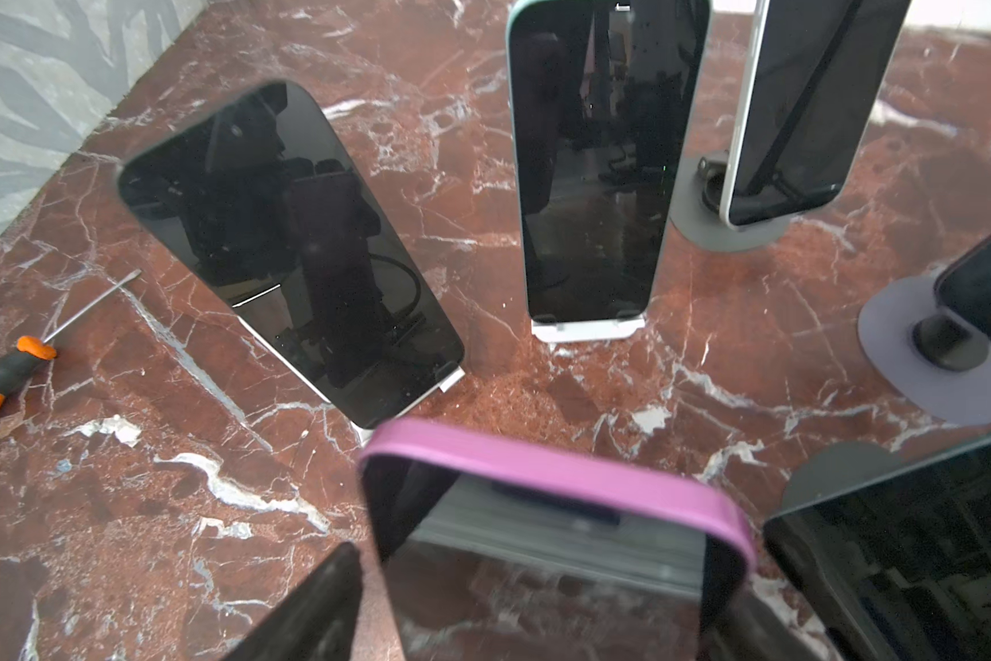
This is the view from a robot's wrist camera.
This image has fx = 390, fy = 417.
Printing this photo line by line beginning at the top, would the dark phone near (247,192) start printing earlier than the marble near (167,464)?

yes

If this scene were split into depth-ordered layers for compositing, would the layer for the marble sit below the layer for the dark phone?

yes

